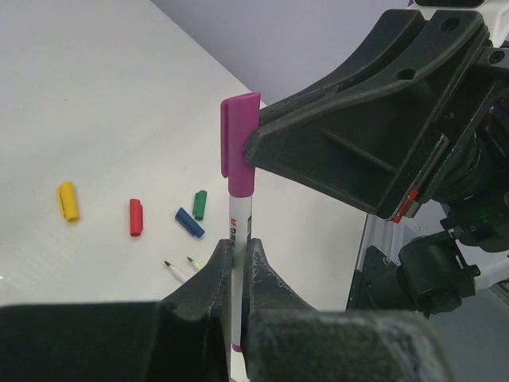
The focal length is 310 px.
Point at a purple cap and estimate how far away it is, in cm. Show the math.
Position in the image: (241, 109)
Endpoints: (238, 197), (241, 95)
Size in pixels = √((241 − 238)² + (197 − 95)²) = 102 px
True size ≈ 3.9 cm
Depth = focal length × true size / size in pixels = 310 × 3.9 / 102 = 11.9 cm
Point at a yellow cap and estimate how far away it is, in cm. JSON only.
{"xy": [66, 189], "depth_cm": 30.4}
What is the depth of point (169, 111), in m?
0.465
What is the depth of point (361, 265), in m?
0.510
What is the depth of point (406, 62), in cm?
13.8
